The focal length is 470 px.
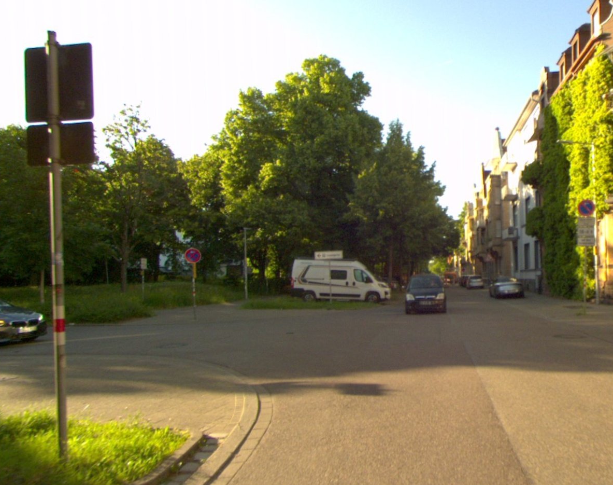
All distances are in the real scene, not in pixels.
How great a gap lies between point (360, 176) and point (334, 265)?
974 centimetres

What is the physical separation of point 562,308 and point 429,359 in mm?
13453

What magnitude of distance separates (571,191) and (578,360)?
18055mm

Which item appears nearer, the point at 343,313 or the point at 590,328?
the point at 590,328

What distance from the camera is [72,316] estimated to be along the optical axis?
71.9ft

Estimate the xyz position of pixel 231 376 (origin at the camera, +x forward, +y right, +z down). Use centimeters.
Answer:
(903, -124, 243)

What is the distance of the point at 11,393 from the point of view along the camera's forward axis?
8.41 m

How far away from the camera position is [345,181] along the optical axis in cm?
3872

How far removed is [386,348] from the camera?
34.5 ft

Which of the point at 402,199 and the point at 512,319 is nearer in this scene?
the point at 512,319

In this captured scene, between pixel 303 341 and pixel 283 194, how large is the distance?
21.0 m

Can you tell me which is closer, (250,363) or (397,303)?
(250,363)

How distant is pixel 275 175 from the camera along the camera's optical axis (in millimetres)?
32203

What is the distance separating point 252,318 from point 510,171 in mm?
29726

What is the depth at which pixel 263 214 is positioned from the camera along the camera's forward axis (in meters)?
32.2

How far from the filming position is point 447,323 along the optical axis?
15.1 meters

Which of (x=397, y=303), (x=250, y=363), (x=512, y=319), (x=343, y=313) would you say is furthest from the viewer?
(x=397, y=303)

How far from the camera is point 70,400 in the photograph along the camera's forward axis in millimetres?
7769

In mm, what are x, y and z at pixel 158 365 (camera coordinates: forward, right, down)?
(11041, -2957, 2645)

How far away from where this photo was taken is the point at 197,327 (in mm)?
19347

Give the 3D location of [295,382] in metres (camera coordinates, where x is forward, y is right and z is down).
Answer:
(7.95, -0.12, 2.30)

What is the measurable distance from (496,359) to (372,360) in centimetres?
239

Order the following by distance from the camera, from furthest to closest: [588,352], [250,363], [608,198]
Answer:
[608,198] → [250,363] → [588,352]
